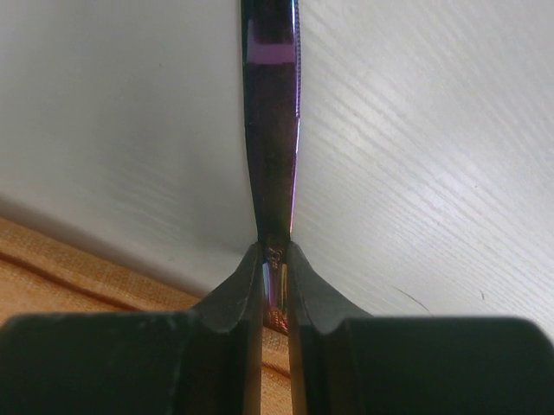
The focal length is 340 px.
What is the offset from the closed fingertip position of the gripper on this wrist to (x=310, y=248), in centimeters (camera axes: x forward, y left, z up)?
(1.3, -1.6, 0.3)

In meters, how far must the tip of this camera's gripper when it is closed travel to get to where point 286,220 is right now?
0.017

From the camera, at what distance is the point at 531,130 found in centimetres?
14.0

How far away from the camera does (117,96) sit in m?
0.118

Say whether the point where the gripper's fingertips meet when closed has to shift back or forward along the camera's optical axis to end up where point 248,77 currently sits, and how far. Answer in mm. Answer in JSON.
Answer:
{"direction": "back", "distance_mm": 32}

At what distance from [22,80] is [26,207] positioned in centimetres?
5.1

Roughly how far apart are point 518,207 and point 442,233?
1.45 inches

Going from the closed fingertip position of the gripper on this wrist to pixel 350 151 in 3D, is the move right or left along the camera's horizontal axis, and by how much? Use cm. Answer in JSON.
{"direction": "right", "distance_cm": 3.0}

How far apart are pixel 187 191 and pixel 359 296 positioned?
0.107 meters

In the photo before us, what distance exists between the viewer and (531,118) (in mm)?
137

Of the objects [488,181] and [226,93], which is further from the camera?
[488,181]

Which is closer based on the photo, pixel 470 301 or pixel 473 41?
pixel 473 41

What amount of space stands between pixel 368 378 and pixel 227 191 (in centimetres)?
11.8

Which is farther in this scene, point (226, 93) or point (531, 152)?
point (531, 152)

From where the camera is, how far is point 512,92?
0.427ft

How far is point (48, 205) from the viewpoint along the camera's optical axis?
0.447ft

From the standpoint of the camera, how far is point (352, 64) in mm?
119

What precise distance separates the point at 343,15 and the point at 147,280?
13.4 centimetres

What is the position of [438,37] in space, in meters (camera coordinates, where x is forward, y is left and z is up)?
(0.117, -0.056, 0.064)

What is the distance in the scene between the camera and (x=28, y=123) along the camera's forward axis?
0.391 feet

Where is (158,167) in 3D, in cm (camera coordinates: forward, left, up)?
(13.3, 4.8, 2.1)

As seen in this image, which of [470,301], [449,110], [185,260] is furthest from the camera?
[470,301]

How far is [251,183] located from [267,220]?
0.061 ft

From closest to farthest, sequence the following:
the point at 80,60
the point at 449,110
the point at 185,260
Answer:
the point at 80,60, the point at 449,110, the point at 185,260

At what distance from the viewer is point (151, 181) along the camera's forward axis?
0.136 metres

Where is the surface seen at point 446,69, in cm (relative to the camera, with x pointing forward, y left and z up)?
(12.3, -6.1, 5.5)

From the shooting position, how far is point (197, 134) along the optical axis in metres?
0.128
